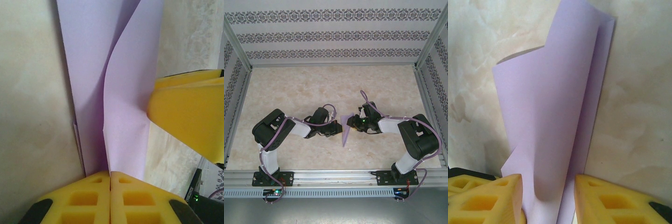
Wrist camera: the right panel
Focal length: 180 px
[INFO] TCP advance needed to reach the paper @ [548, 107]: 1.0 centimeters
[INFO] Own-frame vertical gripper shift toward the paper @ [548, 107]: up
